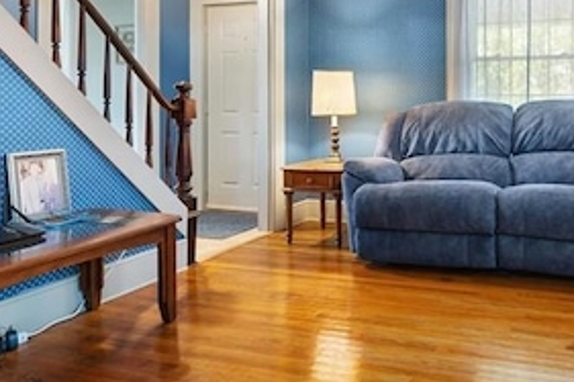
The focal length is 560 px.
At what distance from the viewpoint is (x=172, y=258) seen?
281cm

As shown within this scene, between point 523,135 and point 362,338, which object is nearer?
point 362,338

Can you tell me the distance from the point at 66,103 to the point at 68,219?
1.86 ft

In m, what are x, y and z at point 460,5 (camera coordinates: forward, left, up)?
(4.04, -1.36, 1.46)

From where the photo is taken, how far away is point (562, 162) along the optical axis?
11.2 ft

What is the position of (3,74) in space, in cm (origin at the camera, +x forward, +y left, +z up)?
(267, 116, 52)

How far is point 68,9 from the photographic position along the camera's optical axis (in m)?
4.96

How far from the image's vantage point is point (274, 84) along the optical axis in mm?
4494

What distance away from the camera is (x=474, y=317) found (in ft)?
8.51

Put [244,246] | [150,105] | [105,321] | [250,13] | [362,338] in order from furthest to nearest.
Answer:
[250,13]
[244,246]
[150,105]
[105,321]
[362,338]

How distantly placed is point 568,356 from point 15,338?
228 cm

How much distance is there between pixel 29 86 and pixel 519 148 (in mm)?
2911

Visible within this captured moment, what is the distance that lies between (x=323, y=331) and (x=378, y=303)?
1.44ft

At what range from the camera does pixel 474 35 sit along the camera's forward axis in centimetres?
406

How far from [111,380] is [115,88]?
3698 mm

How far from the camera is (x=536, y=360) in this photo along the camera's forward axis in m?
2.10

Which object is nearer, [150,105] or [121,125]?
[150,105]

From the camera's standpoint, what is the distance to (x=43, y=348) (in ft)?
8.87

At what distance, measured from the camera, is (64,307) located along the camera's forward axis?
9.93ft

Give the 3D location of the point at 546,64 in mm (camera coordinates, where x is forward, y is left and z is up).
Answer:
(3838, -1973, 955)

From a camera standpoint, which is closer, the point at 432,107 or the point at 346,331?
the point at 346,331

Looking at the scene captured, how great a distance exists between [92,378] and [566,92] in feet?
11.2

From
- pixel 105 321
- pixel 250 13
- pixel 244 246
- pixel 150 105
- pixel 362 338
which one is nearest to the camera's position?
pixel 362 338
